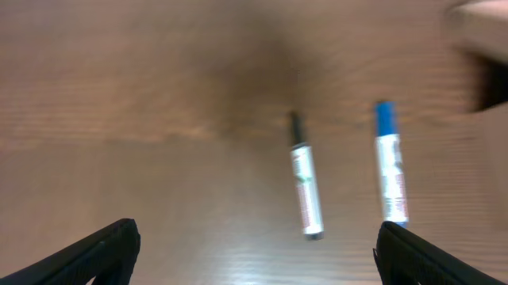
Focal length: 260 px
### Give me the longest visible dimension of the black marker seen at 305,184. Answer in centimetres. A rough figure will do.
Looks like 15 centimetres.

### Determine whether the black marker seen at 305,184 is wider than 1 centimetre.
Yes

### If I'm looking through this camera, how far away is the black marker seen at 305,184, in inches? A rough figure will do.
The camera is 11 inches from the black marker seen at 305,184.

